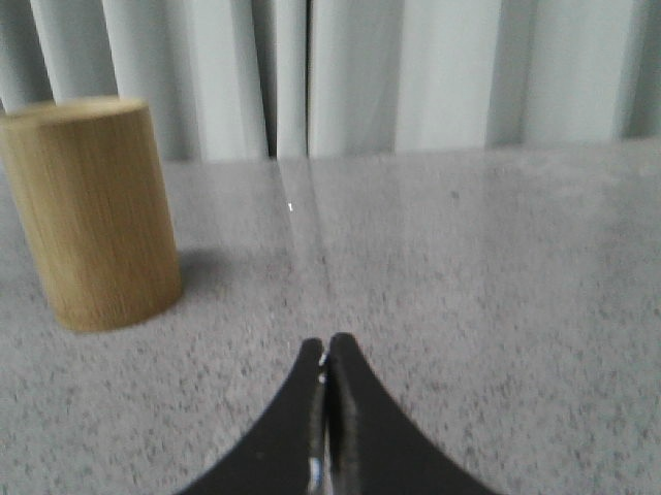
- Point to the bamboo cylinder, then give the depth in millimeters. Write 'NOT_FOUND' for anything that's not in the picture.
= column 92, row 210, 274mm
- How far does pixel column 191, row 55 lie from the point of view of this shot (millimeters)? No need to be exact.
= 654
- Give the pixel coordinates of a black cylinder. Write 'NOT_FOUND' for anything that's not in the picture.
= NOT_FOUND
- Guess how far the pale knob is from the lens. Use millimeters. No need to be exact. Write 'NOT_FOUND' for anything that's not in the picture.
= NOT_FOUND
